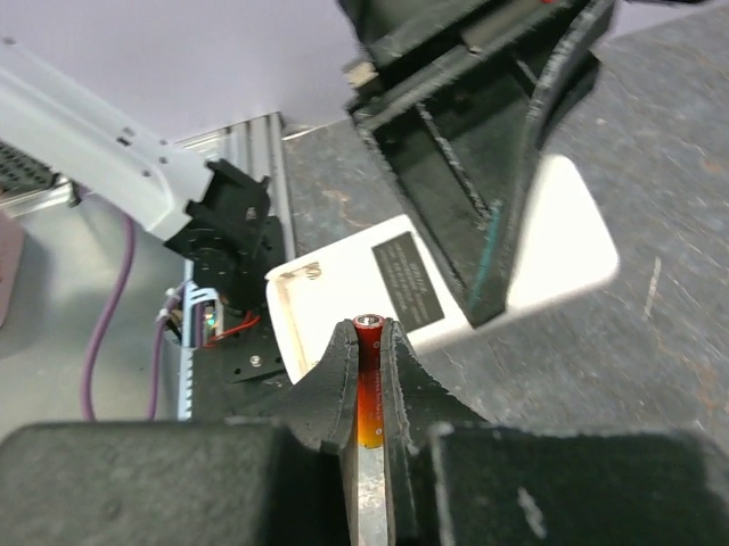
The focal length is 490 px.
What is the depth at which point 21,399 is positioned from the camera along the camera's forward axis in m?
0.508

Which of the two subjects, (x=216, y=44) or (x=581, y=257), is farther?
(x=216, y=44)

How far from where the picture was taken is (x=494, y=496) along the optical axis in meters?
0.030

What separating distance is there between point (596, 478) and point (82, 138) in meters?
0.390

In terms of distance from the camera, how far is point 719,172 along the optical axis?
48.2 cm

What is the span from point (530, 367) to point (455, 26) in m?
0.311

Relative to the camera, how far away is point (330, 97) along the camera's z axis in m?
0.706

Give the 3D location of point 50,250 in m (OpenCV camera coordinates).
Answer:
(-0.403, -0.029, 0.639)

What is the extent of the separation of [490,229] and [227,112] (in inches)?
24.12

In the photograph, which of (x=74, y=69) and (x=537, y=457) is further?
(x=74, y=69)

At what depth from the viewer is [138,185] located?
0.367 meters

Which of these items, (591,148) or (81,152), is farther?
(591,148)

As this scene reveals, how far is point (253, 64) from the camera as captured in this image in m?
0.650

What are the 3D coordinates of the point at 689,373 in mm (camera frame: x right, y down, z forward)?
(257, 80, 379)

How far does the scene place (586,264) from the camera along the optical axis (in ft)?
0.551

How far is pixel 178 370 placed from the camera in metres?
0.487

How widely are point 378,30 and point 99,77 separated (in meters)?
0.573

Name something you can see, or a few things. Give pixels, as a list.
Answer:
- orange-red battery (366,398)
